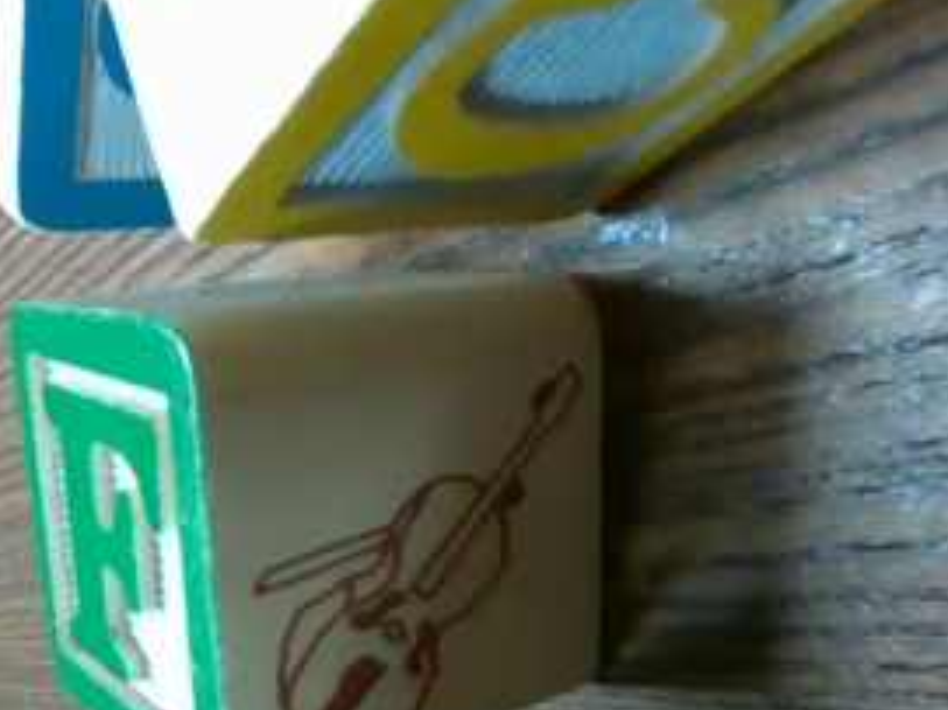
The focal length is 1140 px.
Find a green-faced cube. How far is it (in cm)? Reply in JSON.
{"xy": [320, 494], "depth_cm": 6.5}
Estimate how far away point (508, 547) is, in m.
0.07
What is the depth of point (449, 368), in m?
0.07
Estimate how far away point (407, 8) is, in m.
0.04
